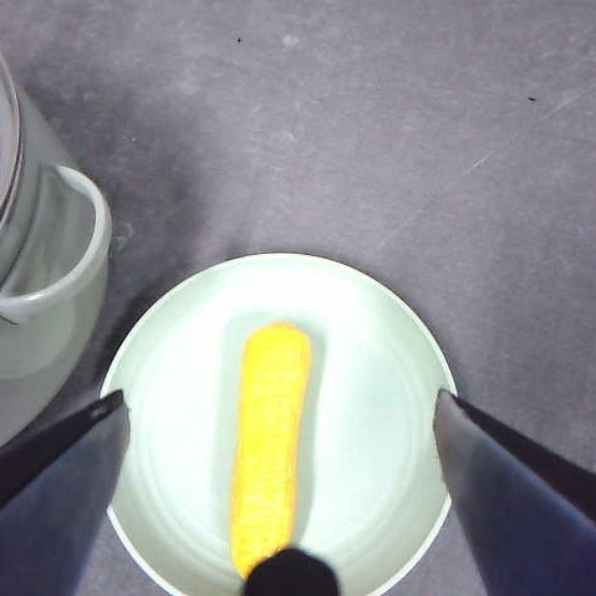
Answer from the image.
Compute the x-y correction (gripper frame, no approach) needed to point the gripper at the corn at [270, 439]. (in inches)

In the gripper's own frame, pointing the fingers straight at the corn at [270, 439] calls for a shift of 0.2 in to the left and 4.1 in down.

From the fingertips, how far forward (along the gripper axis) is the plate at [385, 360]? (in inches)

Around 7.4 in to go.

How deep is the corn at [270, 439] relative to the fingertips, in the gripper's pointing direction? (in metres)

0.131 m or so.

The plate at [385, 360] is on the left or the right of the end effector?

For the plate at [385, 360], it's right.

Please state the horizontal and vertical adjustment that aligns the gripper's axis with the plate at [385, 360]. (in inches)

Go 2.5 in to the right and 3.4 in down.

